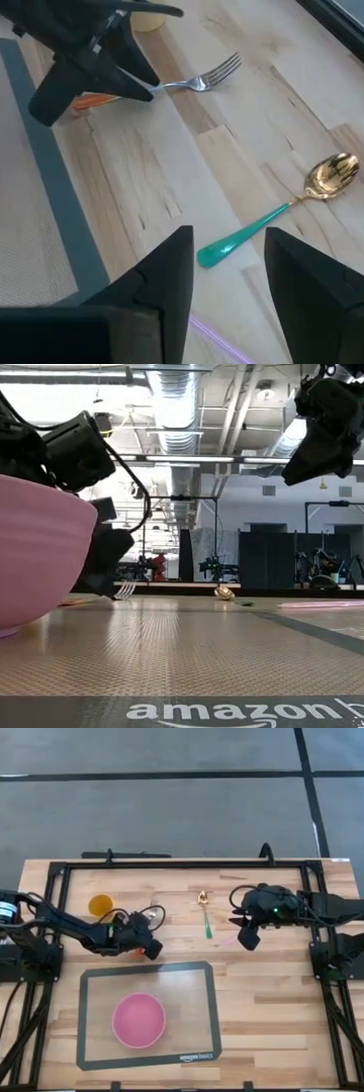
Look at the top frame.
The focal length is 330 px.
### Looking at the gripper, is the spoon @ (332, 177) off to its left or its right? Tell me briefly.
Looks like right.

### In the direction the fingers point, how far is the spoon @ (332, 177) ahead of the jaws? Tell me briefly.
Close to 18.5 cm.

